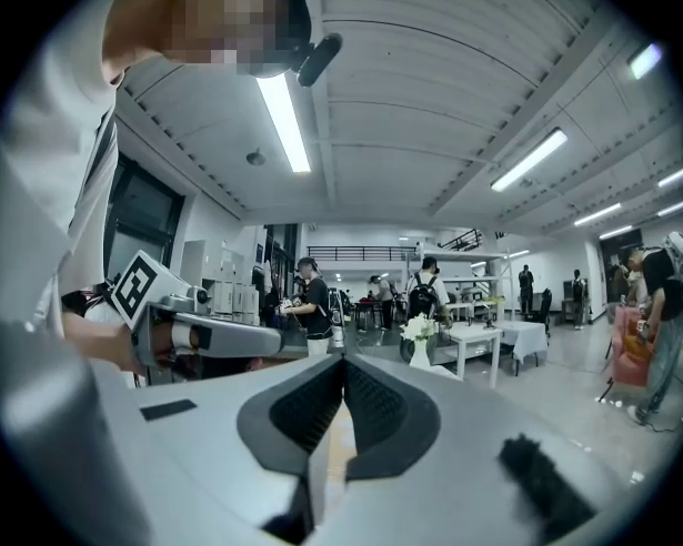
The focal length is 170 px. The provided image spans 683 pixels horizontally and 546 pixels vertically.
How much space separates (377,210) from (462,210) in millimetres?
1864

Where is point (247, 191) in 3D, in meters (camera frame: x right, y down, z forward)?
(-1.600, -1.370, 2.449)

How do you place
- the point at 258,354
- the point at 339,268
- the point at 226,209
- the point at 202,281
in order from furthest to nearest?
1. the point at 339,268
2. the point at 226,209
3. the point at 202,281
4. the point at 258,354

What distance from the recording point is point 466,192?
7.577 ft

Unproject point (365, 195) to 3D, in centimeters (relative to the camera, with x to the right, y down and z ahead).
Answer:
(42.2, -134.8, 273.6)

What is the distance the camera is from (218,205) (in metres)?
2.368

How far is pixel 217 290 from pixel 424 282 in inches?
101.55

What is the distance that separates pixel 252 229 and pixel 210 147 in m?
2.172

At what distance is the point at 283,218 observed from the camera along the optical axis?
300.1 centimetres

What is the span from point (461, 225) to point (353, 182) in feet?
7.985

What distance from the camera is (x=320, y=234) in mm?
4355

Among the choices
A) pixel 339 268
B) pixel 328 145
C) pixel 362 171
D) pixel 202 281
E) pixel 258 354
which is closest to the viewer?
pixel 258 354

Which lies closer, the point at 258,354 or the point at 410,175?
the point at 258,354

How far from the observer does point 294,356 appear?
262.9 cm

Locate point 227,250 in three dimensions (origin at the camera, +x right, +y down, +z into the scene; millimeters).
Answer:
(-1659, -325, 2154)

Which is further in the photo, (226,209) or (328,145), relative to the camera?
(226,209)

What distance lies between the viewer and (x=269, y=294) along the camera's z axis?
11.105 feet

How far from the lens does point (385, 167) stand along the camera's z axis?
201.5 centimetres

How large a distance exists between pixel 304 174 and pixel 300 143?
957mm

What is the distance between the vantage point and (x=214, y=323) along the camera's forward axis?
119 mm

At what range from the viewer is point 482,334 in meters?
1.377

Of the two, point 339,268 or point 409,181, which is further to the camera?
point 339,268

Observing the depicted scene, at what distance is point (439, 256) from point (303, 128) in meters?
2.649
